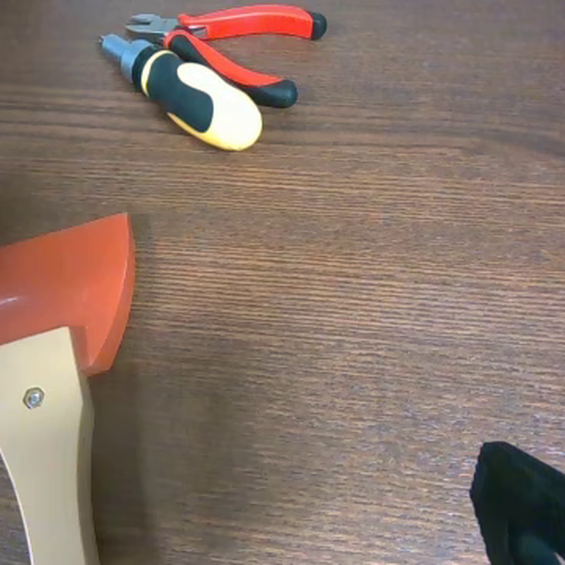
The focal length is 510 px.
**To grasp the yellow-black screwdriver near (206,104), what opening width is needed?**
About 2.6 cm.

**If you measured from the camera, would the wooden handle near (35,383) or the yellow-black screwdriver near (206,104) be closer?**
The wooden handle.

